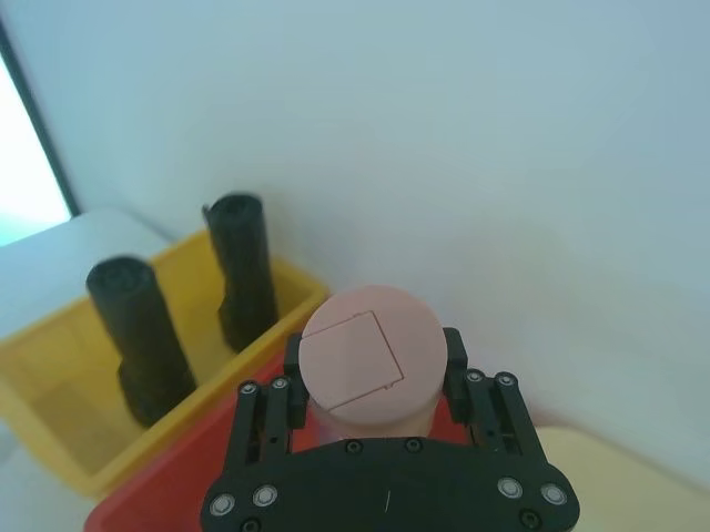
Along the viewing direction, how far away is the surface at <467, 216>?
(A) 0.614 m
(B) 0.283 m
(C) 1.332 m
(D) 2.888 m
B
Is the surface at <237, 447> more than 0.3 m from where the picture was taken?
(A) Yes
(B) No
B
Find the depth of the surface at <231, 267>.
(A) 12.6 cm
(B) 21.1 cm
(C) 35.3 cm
C
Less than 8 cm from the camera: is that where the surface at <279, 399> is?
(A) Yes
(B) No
B
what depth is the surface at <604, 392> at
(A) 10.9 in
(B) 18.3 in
A
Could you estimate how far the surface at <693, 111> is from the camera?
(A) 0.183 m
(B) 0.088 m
A
